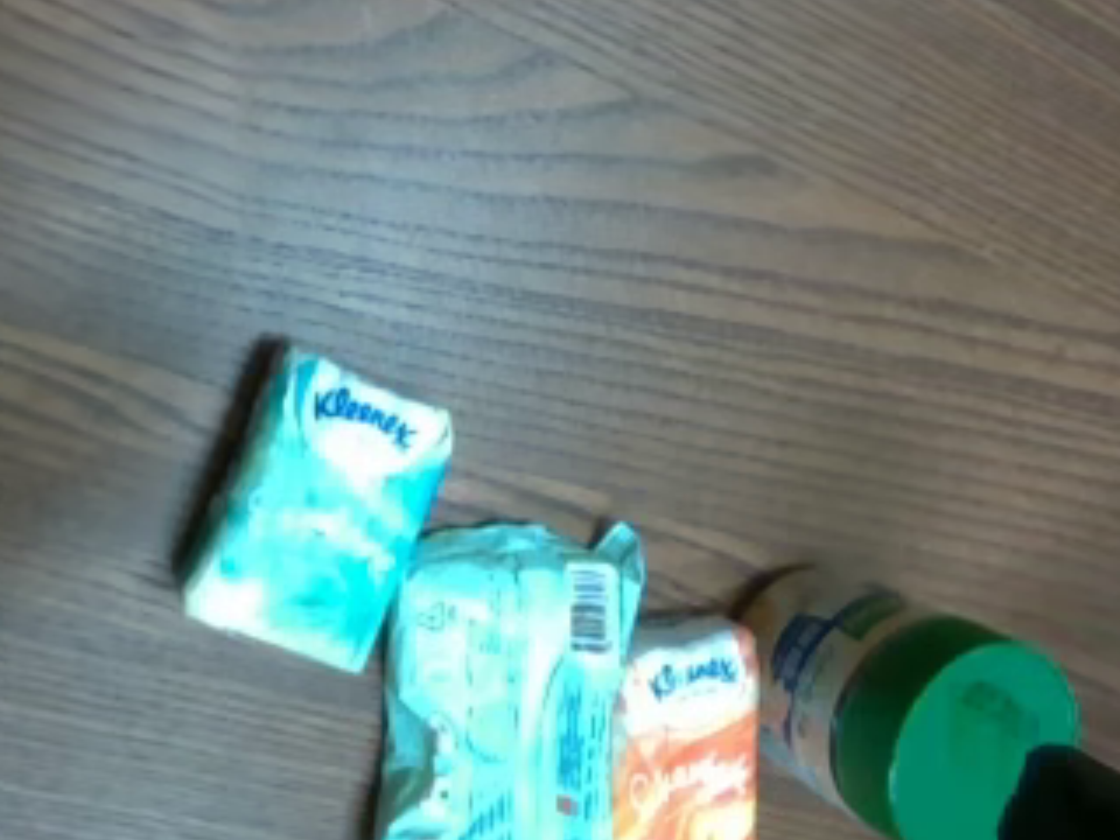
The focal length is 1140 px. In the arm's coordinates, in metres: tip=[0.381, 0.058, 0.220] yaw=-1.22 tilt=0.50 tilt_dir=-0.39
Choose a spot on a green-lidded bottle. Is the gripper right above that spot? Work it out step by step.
Green-lidded bottle: pixel (915, 705)
Going straight down, the gripper lands at: (164, 435)
Offset right in the image ~ 0.183 m
Offset up in the image ~ -0.069 m
Image right, in the arm's axes = (cos(yaw), sin(yaw)) = (cos(-1.22), sin(-1.22)) = (0.344, -0.939)
Image up, in the arm's axes = (-sin(yaw), cos(yaw)) = (0.939, 0.344)
Move = offset right * image right + offset up * image up = 0.183 * (0.344, -0.939) + (-0.069) * (0.939, 0.344) = (-0.002, -0.196) m
Goal = tip + move = (0.381, 0.058) + (-0.002, -0.196) = (0.379, -0.138) m
Distance to move = sqrt((-0.002)**2 + (-0.196)**2) = 0.196 m
Lined up (within 0.02 m)? 0.196 >= 0.02, so no
